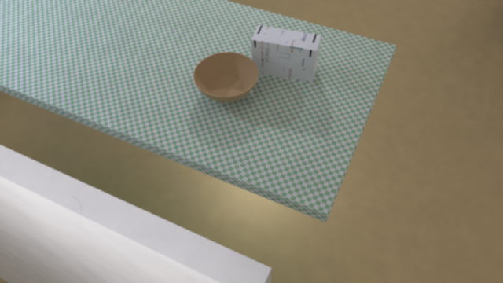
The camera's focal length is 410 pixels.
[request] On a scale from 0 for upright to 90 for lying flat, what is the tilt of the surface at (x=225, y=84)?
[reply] 90 deg.
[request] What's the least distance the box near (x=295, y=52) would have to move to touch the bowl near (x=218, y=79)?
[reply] 11 millimeters.
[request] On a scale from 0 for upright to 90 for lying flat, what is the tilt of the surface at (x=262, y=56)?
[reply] 0 deg.
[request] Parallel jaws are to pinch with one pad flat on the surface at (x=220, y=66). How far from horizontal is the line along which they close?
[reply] 38 deg.
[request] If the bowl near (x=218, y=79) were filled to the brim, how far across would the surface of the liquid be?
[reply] 143 millimeters.
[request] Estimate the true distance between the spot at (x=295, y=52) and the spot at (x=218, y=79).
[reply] 193 millimeters.
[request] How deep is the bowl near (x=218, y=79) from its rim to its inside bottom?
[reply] 47 millimeters.
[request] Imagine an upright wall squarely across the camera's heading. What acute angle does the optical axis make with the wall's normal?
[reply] 52 deg.
